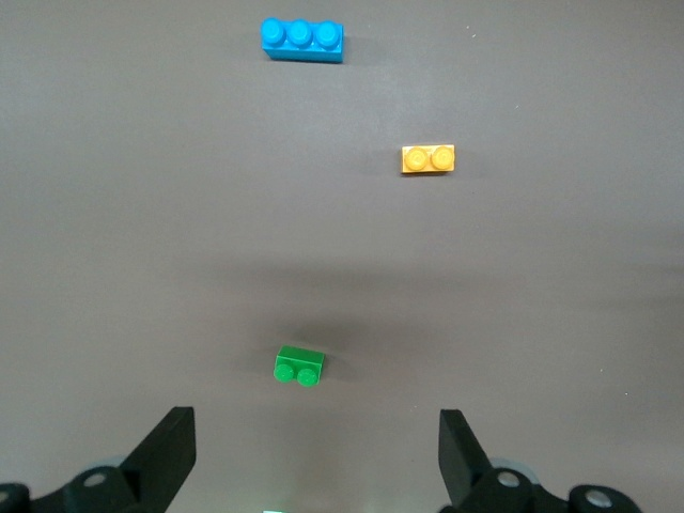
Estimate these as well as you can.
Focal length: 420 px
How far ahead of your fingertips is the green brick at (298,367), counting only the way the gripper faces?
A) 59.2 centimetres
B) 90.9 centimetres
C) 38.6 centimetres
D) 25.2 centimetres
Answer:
C) 38.6 centimetres
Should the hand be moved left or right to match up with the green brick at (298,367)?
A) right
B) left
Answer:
B) left
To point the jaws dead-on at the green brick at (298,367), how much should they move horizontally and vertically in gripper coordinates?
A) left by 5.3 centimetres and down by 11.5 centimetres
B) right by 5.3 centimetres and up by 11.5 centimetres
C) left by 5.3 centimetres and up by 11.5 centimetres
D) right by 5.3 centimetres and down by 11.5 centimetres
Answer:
A) left by 5.3 centimetres and down by 11.5 centimetres
